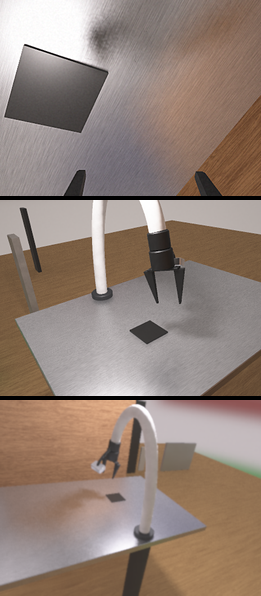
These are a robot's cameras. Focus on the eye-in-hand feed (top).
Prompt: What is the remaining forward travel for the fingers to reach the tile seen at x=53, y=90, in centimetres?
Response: 9.7 cm ahead.

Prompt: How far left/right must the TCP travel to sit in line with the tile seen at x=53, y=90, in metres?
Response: Maybe 0.086 m to the left.

